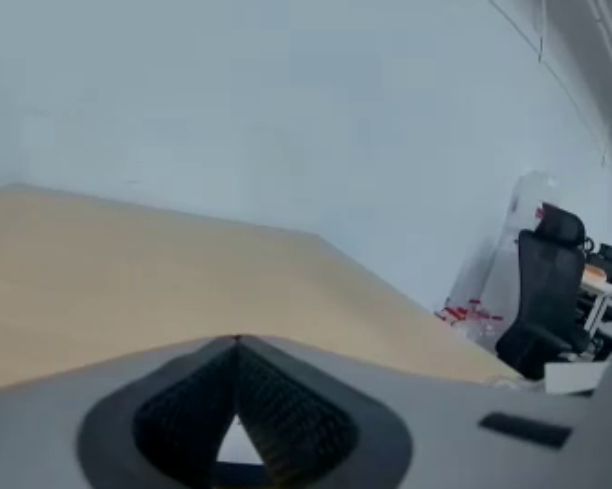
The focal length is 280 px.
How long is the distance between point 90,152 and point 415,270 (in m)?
1.35

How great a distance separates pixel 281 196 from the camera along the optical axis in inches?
34.93

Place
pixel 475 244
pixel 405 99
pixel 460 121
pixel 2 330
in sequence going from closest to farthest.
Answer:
pixel 2 330 → pixel 405 99 → pixel 460 121 → pixel 475 244

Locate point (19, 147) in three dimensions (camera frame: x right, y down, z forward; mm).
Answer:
(-801, -257, 483)

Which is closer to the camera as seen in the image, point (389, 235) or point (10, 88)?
point (10, 88)

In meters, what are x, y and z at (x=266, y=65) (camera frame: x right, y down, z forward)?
(-0.096, -0.536, 0.718)

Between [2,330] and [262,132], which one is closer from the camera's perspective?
[2,330]

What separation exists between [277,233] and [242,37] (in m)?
0.61

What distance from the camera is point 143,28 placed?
530mm

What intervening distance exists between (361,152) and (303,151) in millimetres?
229

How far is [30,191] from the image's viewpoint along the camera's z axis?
527 millimetres

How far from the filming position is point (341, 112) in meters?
0.88

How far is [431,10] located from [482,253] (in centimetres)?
124.0

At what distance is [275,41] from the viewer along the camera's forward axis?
2.305 feet

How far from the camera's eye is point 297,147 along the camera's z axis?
852 millimetres

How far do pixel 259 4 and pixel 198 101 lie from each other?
14.38 inches

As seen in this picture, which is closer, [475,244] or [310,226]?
[310,226]

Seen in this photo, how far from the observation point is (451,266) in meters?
1.41

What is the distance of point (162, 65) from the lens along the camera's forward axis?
59.2cm

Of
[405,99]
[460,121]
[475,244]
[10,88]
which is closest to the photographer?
[10,88]

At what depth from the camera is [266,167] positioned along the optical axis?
0.83 metres

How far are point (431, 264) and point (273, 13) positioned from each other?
1229mm

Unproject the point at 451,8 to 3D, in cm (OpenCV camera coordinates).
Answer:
(70.9, -97.9, 93.8)
